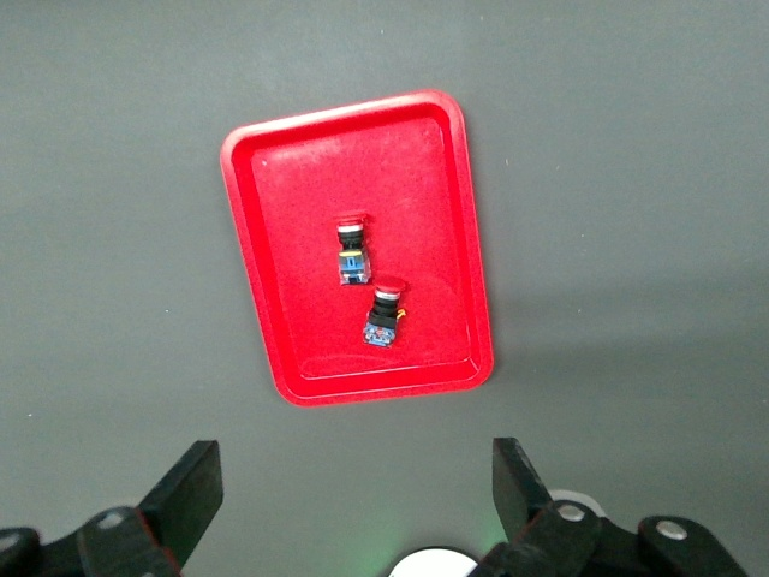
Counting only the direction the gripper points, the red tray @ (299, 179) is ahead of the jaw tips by 382mm.
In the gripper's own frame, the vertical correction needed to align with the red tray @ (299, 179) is 159mm up.
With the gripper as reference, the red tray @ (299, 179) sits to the left.
